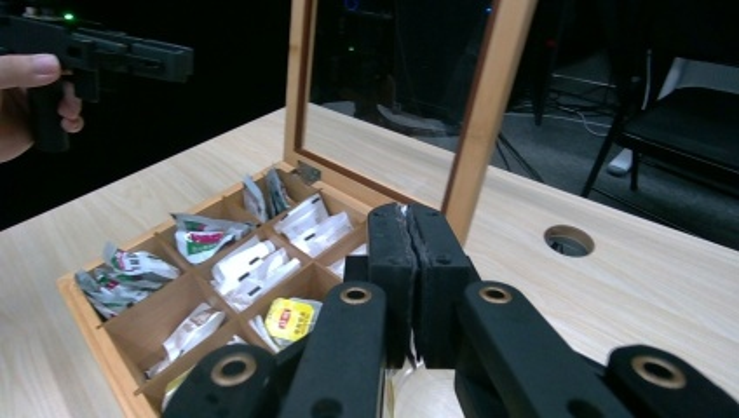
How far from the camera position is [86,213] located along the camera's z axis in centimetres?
49.9

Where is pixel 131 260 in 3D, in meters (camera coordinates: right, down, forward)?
(-0.194, 0.043, 0.308)

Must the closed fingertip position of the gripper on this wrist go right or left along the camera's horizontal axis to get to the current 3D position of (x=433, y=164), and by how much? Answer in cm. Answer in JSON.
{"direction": "right", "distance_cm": 4.3}

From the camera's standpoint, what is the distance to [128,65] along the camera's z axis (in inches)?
11.66

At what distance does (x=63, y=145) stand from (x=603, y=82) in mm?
2363

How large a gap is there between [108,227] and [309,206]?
29.2 centimetres

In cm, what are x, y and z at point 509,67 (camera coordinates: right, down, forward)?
(9.1, -9.1, 24.4)

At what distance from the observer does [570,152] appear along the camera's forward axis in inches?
66.25

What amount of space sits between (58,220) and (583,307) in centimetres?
61.9

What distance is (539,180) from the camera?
1.54 meters

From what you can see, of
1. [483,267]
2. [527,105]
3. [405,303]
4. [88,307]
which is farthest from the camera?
[527,105]

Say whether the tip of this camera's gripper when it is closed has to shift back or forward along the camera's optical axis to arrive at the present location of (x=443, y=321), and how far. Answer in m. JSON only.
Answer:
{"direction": "back", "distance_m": 0.034}

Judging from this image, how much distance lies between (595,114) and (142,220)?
83.82 inches

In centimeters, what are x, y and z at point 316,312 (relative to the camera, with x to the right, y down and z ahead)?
(-3.8, 7.6, 27.5)

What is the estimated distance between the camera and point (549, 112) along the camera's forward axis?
199.6cm

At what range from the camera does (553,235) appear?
1.381ft

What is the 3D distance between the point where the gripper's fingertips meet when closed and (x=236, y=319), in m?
0.19

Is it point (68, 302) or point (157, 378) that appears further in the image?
point (68, 302)

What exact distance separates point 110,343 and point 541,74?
1835 mm

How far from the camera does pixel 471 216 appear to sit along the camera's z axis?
11.60 inches

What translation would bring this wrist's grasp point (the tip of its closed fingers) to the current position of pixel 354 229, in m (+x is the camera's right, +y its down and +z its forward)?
(-0.021, 0.011, 0.214)

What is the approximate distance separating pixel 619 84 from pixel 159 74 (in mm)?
2227

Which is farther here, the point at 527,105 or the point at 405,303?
the point at 527,105

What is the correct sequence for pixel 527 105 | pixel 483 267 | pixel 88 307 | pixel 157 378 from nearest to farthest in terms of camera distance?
pixel 157 378 < pixel 88 307 < pixel 483 267 < pixel 527 105

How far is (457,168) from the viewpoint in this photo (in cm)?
28.5

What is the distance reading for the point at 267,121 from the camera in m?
0.69

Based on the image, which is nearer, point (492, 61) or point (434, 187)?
point (492, 61)
